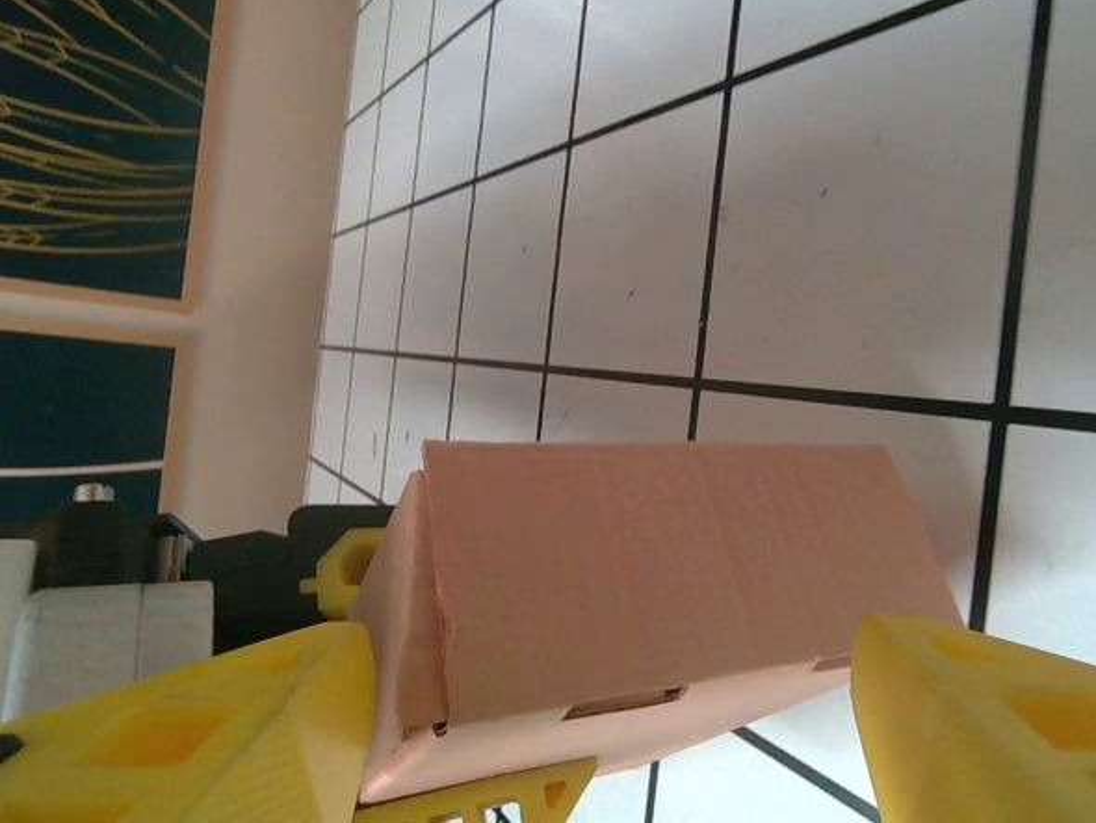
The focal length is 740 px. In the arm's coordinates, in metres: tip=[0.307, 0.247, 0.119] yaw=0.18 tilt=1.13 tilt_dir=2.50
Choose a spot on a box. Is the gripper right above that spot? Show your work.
Box: pixel (613, 604)
Going straight down, the gripper lands at: (1033, 617)
Gap right in the image: about -0.014 m
Gap up in the image: about 0.006 m
Image right, in the arm's axes = (cos(yaw), sin(yaw)) = (cos(0.18), sin(0.18)) = (0.984, 0.179)
Image up, in the arm's axes = (-sin(yaw), cos(yaw)) = (-0.179, 0.984)
Move = gap right * image right + gap up * image up = -0.014 * (0.984, 0.179) + 0.006 * (-0.179, 0.984) = (-0.015, 0.003) m
New position = tip + move = (0.307, 0.247) + (-0.015, 0.003) = (0.292, 0.250) m
Length of the move = sqrt((-0.015)^2 + 0.003^2) = 0.015 m
Lined up (within 0.02 m)? 0.015 < 0.02, so yes
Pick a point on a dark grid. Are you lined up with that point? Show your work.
Dark grid: pixel (996, 413)
Going straight down, the gripper lands at: (1033, 617)
Gap right in the image: about 0.000 m
Gap up in the image: about 0.043 m
Image right, in the arm's axes = (cos(yaw), sin(yaw)) = (cos(0.18), sin(0.18)) = (0.984, 0.179)
Image up, in the arm's axes = (-sin(yaw), cos(yaw)) = (-0.179, 0.984)
Move = gap right * image right + gap up * image up = 0.000 * (0.984, 0.179) + 0.043 * (-0.179, 0.984) = (-0.008, 0.042) m
New position = tip + move = (0.307, 0.247) + (-0.008, 0.042) = (0.299, 0.289) m
Length of the move = sqrt((-0.008)^2 + 0.042^2) = 0.043 m
Lined up (within 0.02 m)? 0.043 >= 0.02, so no
